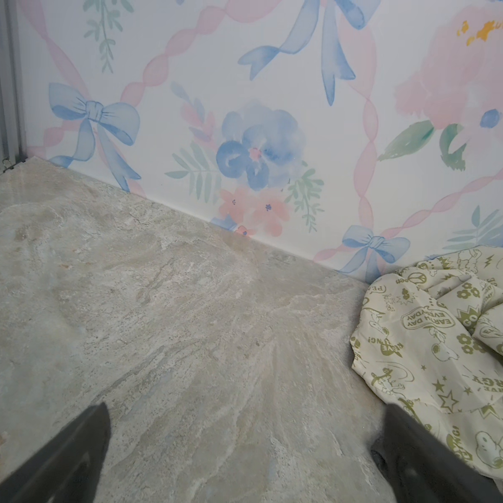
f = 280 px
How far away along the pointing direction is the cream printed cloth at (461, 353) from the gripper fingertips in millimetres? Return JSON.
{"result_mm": 230}
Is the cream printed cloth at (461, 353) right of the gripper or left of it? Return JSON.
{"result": "right"}
